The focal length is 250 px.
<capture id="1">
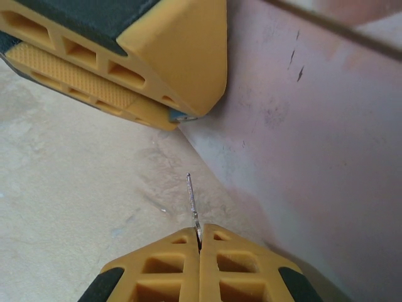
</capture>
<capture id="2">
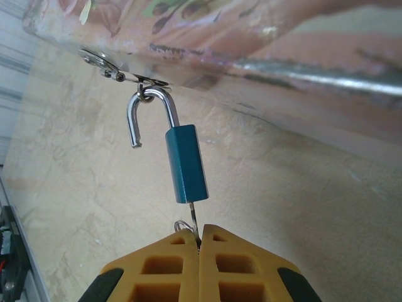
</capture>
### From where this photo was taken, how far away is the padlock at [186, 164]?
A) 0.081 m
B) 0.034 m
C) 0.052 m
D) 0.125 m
A

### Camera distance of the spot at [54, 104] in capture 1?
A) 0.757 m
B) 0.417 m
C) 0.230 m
C

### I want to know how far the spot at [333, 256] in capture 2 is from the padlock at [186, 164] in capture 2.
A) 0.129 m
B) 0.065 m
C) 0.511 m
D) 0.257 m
B

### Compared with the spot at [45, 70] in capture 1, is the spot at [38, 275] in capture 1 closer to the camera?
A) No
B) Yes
A

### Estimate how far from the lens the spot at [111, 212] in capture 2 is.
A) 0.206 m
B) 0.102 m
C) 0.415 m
A

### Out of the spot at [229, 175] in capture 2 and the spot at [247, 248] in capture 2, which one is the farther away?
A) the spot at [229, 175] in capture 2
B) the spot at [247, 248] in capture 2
A

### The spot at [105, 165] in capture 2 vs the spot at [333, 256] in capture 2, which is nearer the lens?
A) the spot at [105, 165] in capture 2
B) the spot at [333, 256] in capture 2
B

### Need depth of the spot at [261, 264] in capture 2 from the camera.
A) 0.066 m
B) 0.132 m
A

